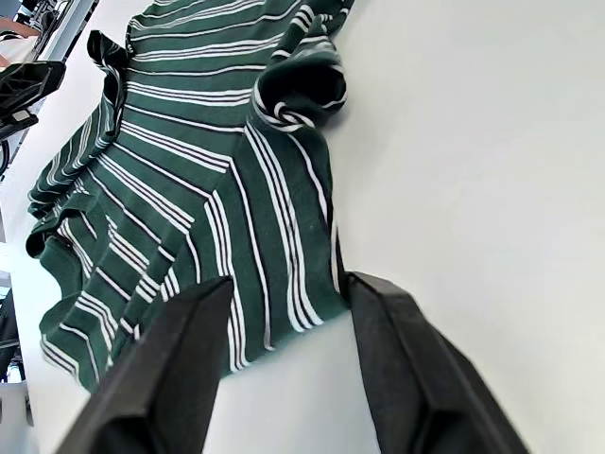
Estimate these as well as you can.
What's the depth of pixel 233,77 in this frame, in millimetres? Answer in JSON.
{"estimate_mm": 205}

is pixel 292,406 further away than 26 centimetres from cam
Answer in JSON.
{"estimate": false}

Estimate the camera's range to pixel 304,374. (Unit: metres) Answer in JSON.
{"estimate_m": 0.110}

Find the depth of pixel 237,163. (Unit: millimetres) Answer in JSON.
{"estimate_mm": 162}

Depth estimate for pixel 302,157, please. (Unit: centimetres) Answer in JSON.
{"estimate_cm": 13.3}

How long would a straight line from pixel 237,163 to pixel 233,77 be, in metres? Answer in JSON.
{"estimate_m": 0.086}

